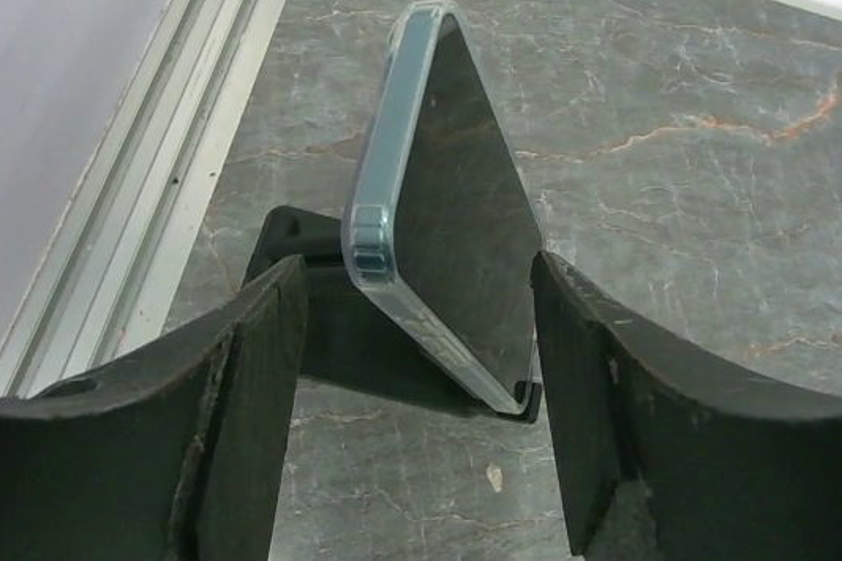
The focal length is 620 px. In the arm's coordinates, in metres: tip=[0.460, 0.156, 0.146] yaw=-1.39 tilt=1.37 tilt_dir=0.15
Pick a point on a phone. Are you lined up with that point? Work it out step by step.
Phone: at (443, 237)
Going straight down, the gripper lands at: (422, 270)
Error right in the picture: about 0.003 m
Error up in the picture: about 0.007 m
Picture right, in the arm's axes = (cos(yaw), sin(yaw)) = (cos(-1.39), sin(-1.39)) = (0.180, -0.984)
Picture up, in the arm's axes = (-sin(yaw), cos(yaw)) = (0.984, 0.180)
Move = error right * picture right + error up * picture up = 0.003 * (0.180, -0.984) + 0.007 * (0.984, 0.180) = (0.007, -0.002) m
New position = tip + move = (0.460, 0.156) + (0.007, -0.002) = (0.467, 0.154) m
Distance to move = sqrt(0.007^2 + (-0.002)^2) = 0.007 m
Lined up (within 0.02 m)? 0.007 < 0.02, so yes
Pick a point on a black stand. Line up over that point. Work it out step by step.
Black stand: at (359, 350)
Going straight down, the gripper lands at: (422, 270)
Error right in the picture: about -0.009 m
Error up in the picture: about 0.009 m, after correcting for the viewing angle (in raw pixels, the point is below the landing spot)
Picture right, in the arm's axes = (cos(yaw), sin(yaw)) = (cos(-1.39), sin(-1.39)) = (0.180, -0.984)
Picture up, in the arm's axes = (-sin(yaw), cos(yaw)) = (0.984, 0.180)
Move = error right * picture right + error up * picture up = -0.009 * (0.180, -0.984) + 0.009 * (0.984, 0.180) = (0.007, 0.010) m
New position = tip + move = (0.460, 0.156) + (0.007, 0.010) = (0.467, 0.166) m
Distance to move = sqrt(0.007^2 + 0.010^2) = 0.012 m
Lined up before moving (within 0.02 m)? 0.012 < 0.02, so yes
